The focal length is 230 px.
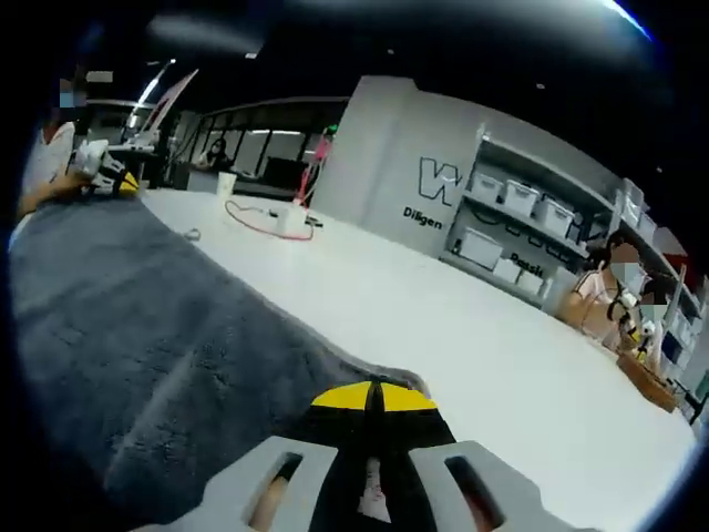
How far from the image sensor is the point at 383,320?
0.244 metres

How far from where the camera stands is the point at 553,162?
1.753m

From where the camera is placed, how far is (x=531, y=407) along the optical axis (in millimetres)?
158

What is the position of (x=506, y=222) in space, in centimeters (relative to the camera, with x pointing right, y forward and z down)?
(146.3, 211.6, -57.3)

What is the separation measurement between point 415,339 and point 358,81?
355.0 centimetres

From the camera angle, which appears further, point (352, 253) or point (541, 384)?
point (352, 253)

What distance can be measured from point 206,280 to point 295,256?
174 mm

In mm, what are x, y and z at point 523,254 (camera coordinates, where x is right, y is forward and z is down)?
(1651, 2091, -237)

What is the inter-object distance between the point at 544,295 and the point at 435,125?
215.3 centimetres

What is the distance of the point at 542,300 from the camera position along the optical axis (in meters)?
1.692

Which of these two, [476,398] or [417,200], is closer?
[476,398]

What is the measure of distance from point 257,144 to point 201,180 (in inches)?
99.60

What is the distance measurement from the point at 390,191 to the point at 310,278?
8.164 feet

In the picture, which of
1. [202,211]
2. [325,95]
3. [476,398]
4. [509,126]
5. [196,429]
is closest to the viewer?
[196,429]

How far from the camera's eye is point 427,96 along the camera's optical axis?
2167 mm

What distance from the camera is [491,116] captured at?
195.5 cm

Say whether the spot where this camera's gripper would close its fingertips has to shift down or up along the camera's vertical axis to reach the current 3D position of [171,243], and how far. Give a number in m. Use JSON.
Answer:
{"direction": "up", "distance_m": 0.096}

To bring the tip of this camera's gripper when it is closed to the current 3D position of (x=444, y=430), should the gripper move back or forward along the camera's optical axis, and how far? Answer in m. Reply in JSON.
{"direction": "back", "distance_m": 0.061}

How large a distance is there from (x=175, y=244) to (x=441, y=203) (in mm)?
2511

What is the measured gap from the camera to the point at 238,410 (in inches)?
3.25

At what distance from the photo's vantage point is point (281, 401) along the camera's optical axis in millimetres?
100

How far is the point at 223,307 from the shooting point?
0.489 feet

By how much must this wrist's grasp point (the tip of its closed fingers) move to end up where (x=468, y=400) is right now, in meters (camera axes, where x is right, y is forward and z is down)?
(0.067, 0.026, 0.042)

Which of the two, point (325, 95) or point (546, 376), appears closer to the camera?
point (546, 376)

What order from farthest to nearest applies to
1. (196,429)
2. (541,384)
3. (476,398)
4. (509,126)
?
(509,126)
(541,384)
(476,398)
(196,429)

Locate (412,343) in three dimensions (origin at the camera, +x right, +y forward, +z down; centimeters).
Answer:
(4.3, 21.7, 6.4)

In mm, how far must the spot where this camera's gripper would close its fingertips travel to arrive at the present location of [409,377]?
17
